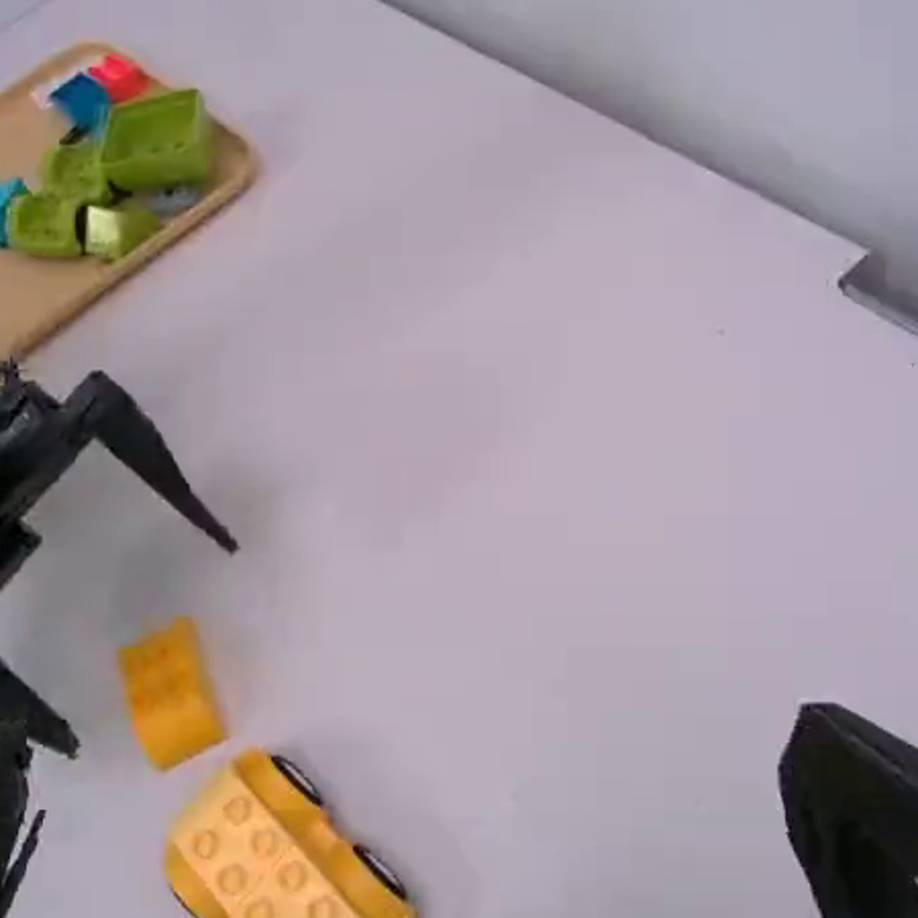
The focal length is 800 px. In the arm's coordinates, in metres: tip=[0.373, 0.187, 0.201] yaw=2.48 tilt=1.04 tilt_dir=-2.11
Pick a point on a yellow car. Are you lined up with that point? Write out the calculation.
Yellow car: at (260, 863)
Where the gripper would land if it went straight down: (546, 900)
Offset right in the image ≈ -0.097 m
Offset up in the image ≈ 0.011 m
Image right, in the arm's axes = (cos(yaw), sin(yaw)) = (cos(2.48), sin(2.48)) = (-0.789, 0.614)
Image up, in the arm's axes = (-sin(yaw), cos(yaw)) = (-0.614, -0.789)
Move = offset right × image right + offset up × image up = -0.097 × (-0.789, 0.614) + 0.011 × (-0.614, -0.789) = (0.070, -0.068) m
Goal = tip + move = (0.373, 0.187) + (0.070, -0.068) = (0.443, 0.119) m
Distance to move = √(0.070² + (-0.068)²) = 0.098 m
Lined up (within 0.02 m)? 0.098 ≥ 0.02, so no
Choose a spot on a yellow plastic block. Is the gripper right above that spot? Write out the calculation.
Yellow plastic block: at (178, 725)
Where the gripper would land if it went straight down: (546, 900)
Offset right in the image ≈ -0.146 m
Offset up in the image ≈ 0.067 m
Image right, in the arm's axes = (cos(yaw), sin(yaw)) = (cos(2.48), sin(2.48)) = (-0.789, 0.614)
Image up, in the arm's axes = (-sin(yaw), cos(yaw)) = (-0.614, -0.789)
Move = offset right × image right + offset up × image up = -0.146 × (-0.789, 0.614) + 0.067 × (-0.614, -0.789) = (0.074, -0.143) m
Goal = tip + move = (0.373, 0.187) + (0.074, -0.143) = (0.447, 0.044) m
Distance to move = √(0.074² + (-0.143)²) = 0.161 m
Lined up (within 0.02 m)? 0.161 ≥ 0.02, so no
